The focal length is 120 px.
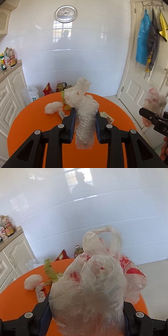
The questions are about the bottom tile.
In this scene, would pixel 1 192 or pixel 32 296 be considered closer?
pixel 32 296

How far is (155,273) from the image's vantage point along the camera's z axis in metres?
1.177

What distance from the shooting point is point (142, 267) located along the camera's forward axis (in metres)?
1.330

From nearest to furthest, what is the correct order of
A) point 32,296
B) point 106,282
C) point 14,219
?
point 106,282 < point 32,296 < point 14,219

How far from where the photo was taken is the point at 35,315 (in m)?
0.073

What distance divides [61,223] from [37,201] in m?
0.357

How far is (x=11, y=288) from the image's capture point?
42.7 cm

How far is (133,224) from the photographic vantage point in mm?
1134

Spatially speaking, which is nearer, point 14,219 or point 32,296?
point 32,296

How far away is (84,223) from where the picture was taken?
1.173 m

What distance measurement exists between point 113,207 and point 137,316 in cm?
114.0

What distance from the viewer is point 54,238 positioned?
50.23 inches

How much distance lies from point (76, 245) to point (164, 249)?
1.111 metres

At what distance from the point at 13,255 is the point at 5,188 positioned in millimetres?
803

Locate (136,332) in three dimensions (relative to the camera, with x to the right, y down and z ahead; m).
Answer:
(0.035, 0.052, 0.057)

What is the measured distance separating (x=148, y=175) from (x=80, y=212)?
2.665 ft

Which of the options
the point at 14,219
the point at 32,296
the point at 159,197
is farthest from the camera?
the point at 14,219

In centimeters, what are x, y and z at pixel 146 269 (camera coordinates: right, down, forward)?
(77.5, 19.7, 128.5)

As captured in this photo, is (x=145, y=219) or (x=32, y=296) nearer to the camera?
(x=32, y=296)

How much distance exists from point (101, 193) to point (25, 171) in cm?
83.5

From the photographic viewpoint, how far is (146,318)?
6.4 centimetres

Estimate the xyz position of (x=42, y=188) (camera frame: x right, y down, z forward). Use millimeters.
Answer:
(-414, -652, 995)

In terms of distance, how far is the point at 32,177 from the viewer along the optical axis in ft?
3.065
